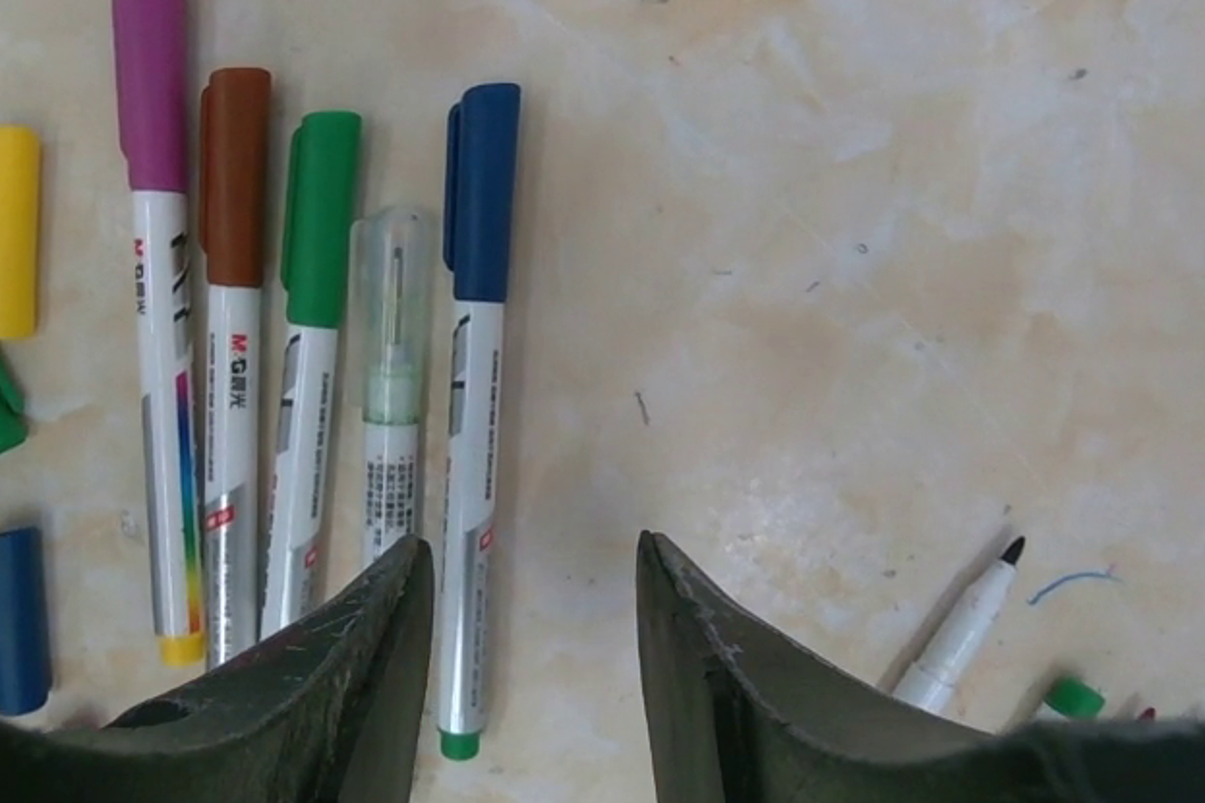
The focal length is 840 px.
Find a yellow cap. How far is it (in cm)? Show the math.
Location: (0, 269)
Edge pixels: (1, 338), (5, 127)
Apparent span = √((5 - 1)² + (338 - 127)²) = 211 px
True span ≈ 4.1 cm
Depth = focal length · true span / apparent span = 840 · 4.1 / 211 = 16.3 cm
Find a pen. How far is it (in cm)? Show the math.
Location: (480, 186)
Edge pixels: (447, 757), (486, 86)
Apparent span = √((486 - 447)² + (757 - 86)²) = 672 px
True span ≈ 14.0 cm
Depth = focal length · true span / apparent span = 840 · 14.0 / 672 = 17.5 cm
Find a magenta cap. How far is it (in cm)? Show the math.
Location: (149, 4)
Edge pixels: (117, 81), (185, 77)
Apparent span = √((185 - 117)² + (81 - 77)²) = 68 px
True span ≈ 1.3 cm
Depth = focal length · true span / apparent span = 840 · 1.3 / 68 = 16.1 cm
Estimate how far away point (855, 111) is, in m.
0.169
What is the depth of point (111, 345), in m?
0.178
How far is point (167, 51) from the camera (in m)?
0.159
